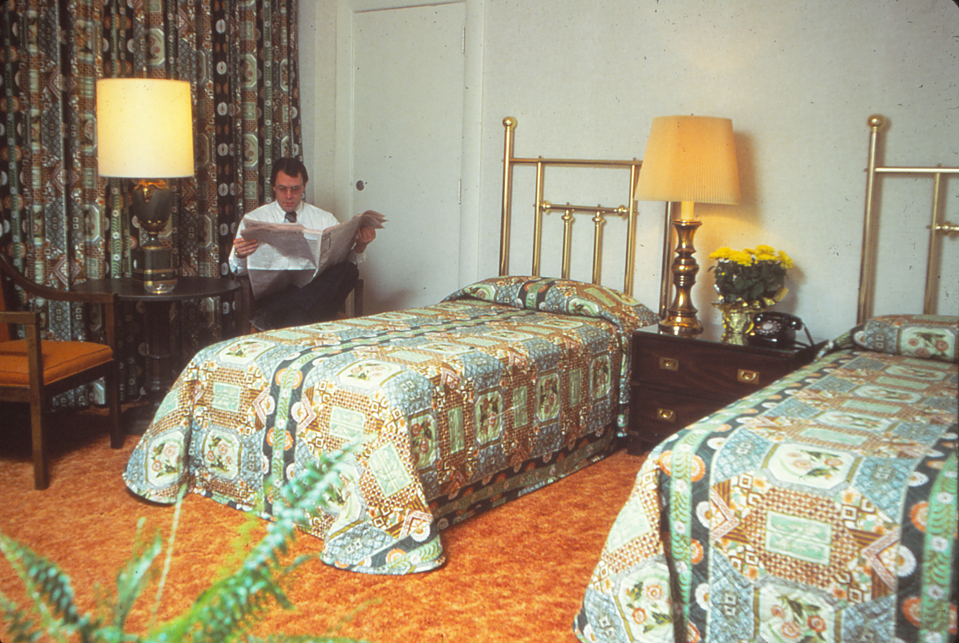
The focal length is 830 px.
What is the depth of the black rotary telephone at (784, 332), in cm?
280.3
